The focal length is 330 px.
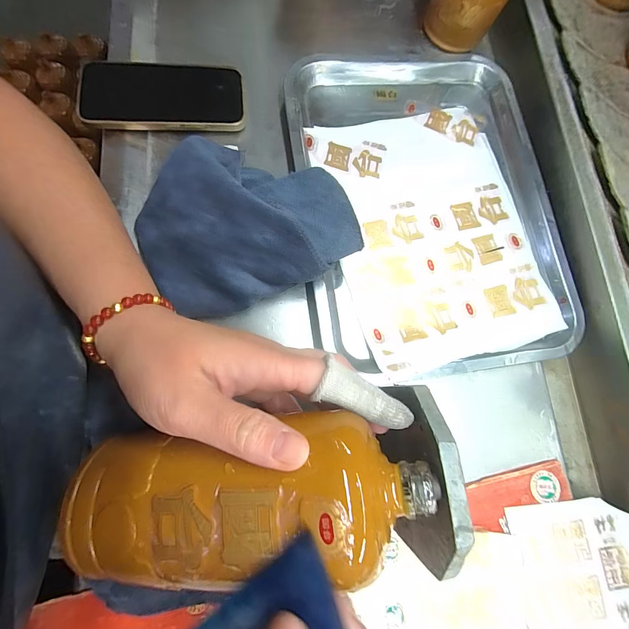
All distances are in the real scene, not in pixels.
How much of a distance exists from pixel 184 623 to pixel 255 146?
0.42 m

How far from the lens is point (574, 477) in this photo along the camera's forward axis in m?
0.33

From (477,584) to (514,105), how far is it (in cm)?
48.5

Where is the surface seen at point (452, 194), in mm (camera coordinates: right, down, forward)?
(150, -131, 356)

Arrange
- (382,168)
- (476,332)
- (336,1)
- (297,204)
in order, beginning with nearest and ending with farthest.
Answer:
(297,204) → (476,332) → (382,168) → (336,1)

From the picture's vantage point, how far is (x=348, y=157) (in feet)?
1.16

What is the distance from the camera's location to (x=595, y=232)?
1.066 ft

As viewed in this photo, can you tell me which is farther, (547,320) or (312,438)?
(547,320)

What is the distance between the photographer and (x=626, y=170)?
353 millimetres

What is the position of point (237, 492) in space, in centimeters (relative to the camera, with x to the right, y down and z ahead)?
(-3.4, 7.9, 14.6)

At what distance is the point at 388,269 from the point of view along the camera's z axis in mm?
330

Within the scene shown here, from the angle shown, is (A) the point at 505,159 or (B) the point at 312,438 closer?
(B) the point at 312,438

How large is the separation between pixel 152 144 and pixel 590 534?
554 mm

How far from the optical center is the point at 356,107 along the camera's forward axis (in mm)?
369

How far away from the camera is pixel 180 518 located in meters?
0.15

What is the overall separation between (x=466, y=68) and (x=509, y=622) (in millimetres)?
552

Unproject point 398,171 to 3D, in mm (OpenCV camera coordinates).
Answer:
(92, -155, 357)

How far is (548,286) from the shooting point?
0.34 m

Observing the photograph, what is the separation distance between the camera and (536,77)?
14.60 inches

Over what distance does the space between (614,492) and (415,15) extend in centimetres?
57.7

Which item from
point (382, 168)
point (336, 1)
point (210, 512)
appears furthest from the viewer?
point (336, 1)

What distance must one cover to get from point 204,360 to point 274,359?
0.113 ft

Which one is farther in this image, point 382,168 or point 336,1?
point 336,1
